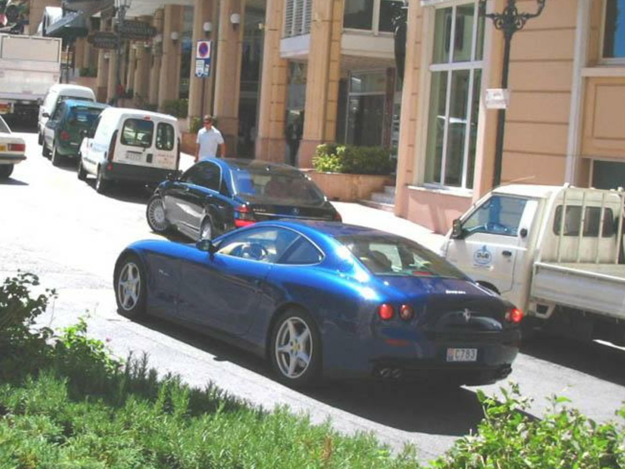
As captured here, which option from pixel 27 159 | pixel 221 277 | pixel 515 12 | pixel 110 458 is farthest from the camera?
pixel 27 159

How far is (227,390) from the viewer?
25.5 ft

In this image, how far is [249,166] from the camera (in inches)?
666

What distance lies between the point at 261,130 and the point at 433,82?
33.4 feet

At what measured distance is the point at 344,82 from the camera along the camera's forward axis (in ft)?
111

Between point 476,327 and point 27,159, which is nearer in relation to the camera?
point 476,327

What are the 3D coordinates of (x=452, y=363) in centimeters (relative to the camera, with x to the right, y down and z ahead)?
(111, 102, 842)

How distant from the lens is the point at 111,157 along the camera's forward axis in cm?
2367

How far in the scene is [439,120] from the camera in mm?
22427

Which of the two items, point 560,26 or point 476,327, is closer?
point 476,327

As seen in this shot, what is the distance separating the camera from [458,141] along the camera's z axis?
71.2 ft

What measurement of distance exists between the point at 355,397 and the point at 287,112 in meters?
28.6

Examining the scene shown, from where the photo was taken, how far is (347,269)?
28.9 ft

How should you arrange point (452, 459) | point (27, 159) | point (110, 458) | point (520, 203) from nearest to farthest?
1. point (452, 459)
2. point (110, 458)
3. point (520, 203)
4. point (27, 159)

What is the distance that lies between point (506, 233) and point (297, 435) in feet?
21.5

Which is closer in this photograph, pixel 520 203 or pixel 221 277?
pixel 221 277

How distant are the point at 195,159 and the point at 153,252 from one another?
13660 mm

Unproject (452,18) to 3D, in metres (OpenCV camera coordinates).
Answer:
(2.89, -4.44, 21.95)

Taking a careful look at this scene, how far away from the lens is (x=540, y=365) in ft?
37.3

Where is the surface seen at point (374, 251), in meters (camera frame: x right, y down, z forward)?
(0.54, 0.15, 9.27)

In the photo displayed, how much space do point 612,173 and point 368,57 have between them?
11980 millimetres

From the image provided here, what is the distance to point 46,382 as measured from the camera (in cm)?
637

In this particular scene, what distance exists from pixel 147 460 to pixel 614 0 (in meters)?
14.2
